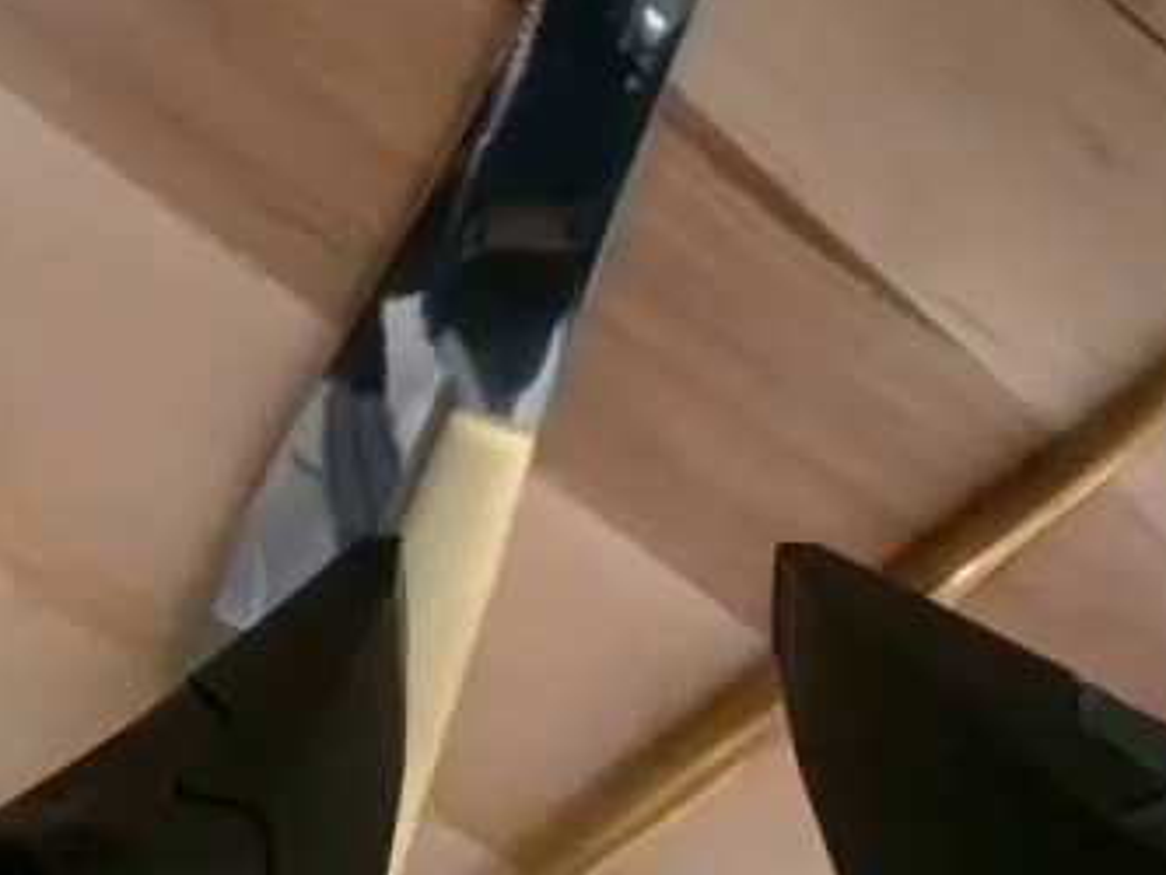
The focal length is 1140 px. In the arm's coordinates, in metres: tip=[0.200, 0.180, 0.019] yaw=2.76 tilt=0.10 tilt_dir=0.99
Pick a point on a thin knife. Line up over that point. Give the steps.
Thin knife: pixel (407, 442)
Going straight down, the gripper lands at: (607, 443)
Offset right in the picture ≈ -0.023 m
Offset up in the picture ≈ 0.001 m
Picture right, in the arm's axes = (cos(yaw), sin(yaw)) = (cos(2.76), sin(2.76)) = (-0.928, 0.372)
Picture up, in the arm's axes = (-sin(yaw), cos(yaw)) = (-0.372, -0.928)
Move = offset right * picture right + offset up * picture up = -0.023 * (-0.928, 0.372) + 0.001 * (-0.372, -0.928) = (0.021, -0.009) m
New position = tip + move = (0.200, 0.180) + (0.021, -0.009) = (0.221, 0.171) m
Distance to move = sqrt(0.021^2 + (-0.009)^2) = 0.023 m
Already lined up (within 0.02 m)? 0.023 >= 0.02, so no
